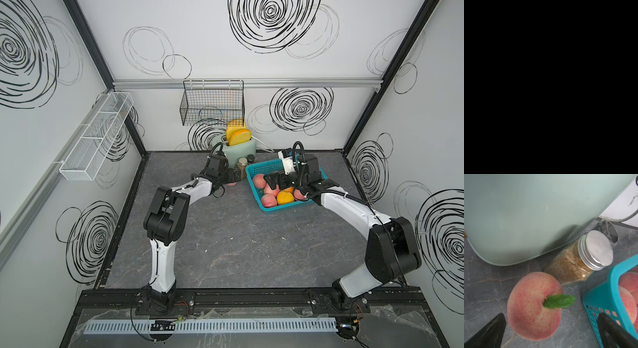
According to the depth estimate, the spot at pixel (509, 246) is 114 mm from the camera.
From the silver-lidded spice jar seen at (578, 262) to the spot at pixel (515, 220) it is 81 mm.
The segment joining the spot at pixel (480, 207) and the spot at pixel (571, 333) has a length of 214 mm.
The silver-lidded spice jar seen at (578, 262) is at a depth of 119 mm.
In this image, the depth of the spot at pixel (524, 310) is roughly 101 mm.
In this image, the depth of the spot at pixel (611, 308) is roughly 126 mm.
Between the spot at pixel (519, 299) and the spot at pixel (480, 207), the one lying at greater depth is the spot at pixel (519, 299).
